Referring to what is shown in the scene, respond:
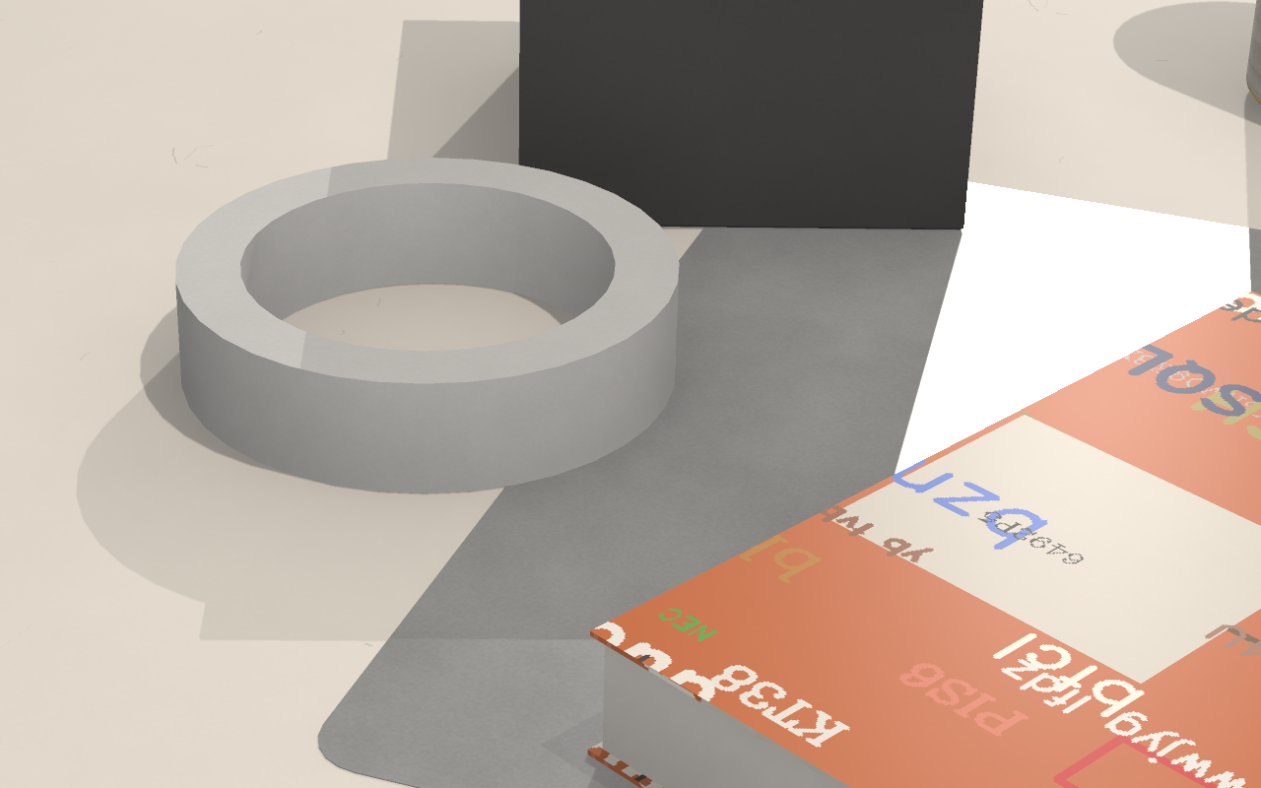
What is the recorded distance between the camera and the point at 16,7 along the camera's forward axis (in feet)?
2.56

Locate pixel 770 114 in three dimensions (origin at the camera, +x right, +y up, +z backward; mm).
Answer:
(31, 62, -660)

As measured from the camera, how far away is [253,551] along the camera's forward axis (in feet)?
1.80

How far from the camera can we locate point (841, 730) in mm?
462

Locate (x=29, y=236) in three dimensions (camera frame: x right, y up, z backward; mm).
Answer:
(-134, 35, -663)

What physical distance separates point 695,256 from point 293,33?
0.531 ft

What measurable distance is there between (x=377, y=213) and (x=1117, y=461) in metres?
0.18

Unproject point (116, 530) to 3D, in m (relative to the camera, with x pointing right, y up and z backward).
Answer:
(-0.096, -0.026, -0.555)

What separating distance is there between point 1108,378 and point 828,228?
12.5cm

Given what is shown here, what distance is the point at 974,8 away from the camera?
0.65m

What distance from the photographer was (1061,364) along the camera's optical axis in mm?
621

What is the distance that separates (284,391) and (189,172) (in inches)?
5.63

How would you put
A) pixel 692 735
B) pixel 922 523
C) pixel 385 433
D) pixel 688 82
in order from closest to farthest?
pixel 692 735
pixel 922 523
pixel 385 433
pixel 688 82

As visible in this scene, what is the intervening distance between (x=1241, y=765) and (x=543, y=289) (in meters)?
0.23

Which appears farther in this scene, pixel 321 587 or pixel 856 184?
pixel 856 184

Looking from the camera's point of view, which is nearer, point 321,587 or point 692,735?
point 692,735

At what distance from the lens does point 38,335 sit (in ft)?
2.04

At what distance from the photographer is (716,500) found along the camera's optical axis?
569 millimetres

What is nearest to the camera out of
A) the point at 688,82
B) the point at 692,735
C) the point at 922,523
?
the point at 692,735

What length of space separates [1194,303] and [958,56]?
0.07m

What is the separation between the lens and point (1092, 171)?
0.71 m

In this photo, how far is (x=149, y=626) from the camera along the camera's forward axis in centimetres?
52.7
